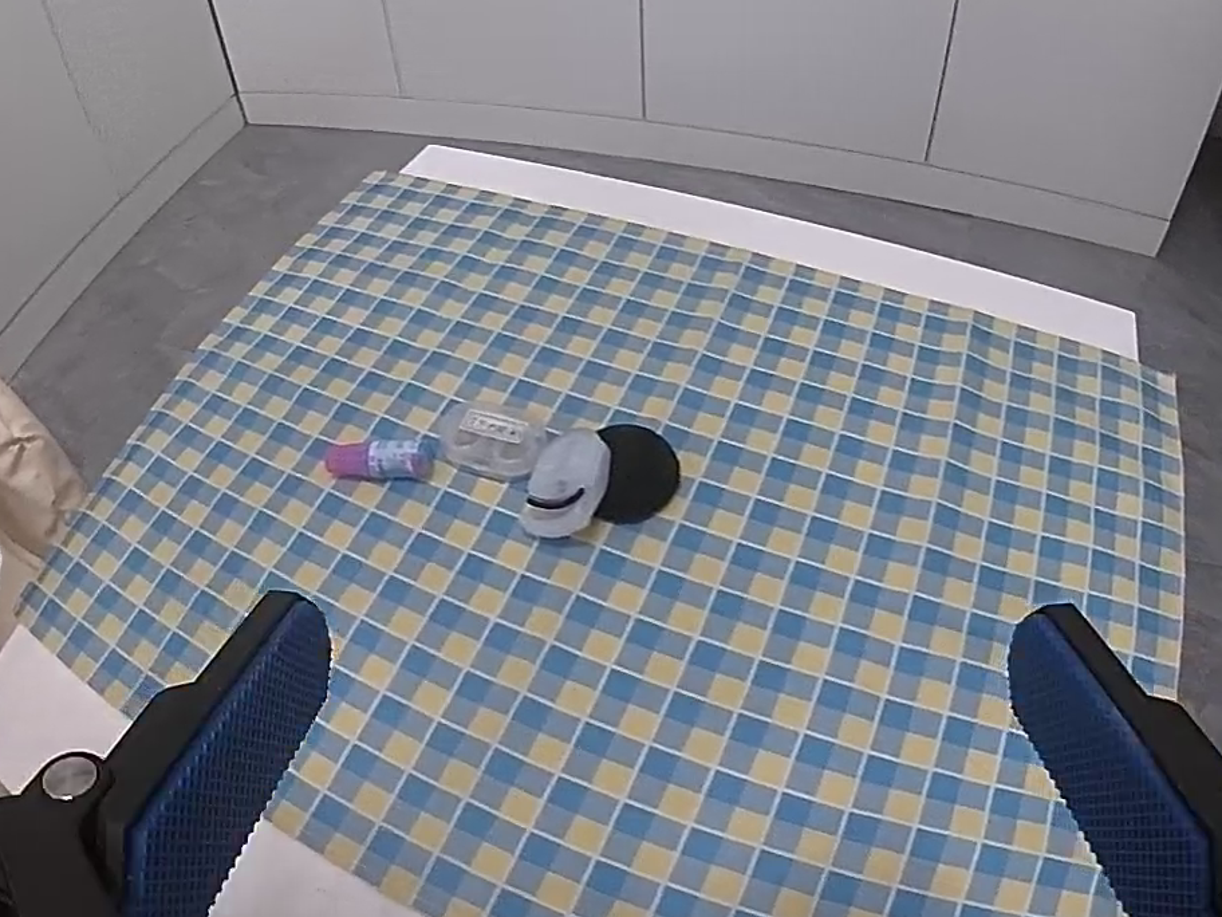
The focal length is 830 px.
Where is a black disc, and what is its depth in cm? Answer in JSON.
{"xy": [642, 457], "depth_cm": 41.0}
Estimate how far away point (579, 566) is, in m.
0.382
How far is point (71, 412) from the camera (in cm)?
104.5
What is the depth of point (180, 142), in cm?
139.7
